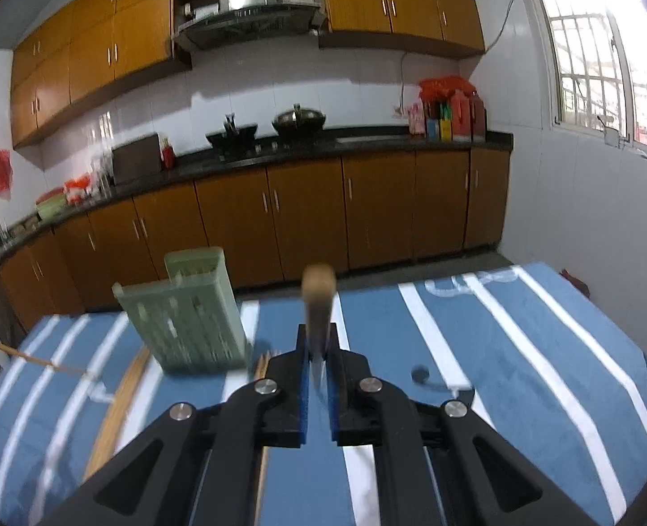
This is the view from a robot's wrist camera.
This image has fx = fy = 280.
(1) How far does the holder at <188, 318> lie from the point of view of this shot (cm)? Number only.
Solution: 27
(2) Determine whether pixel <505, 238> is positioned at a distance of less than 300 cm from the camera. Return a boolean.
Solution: True
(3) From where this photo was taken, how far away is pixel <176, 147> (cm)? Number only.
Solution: 160
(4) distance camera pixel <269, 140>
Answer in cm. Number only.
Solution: 169
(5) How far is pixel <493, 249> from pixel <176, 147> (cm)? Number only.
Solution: 241
